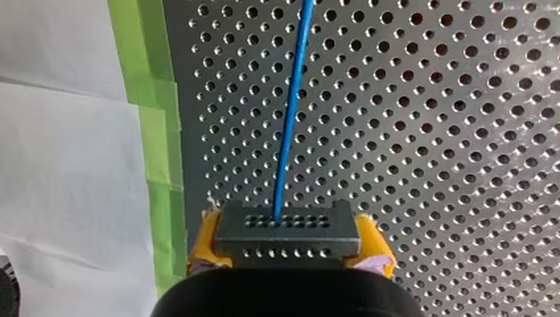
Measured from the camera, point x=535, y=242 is 34 cm away.
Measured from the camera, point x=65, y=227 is 50 cm away.
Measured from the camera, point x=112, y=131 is 40 cm away.
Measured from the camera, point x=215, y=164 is 38 cm away.
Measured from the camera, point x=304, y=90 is 33 cm away.
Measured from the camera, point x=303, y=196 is 37 cm away.
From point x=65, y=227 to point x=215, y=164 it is 25 cm.
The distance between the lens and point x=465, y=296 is 38 cm.
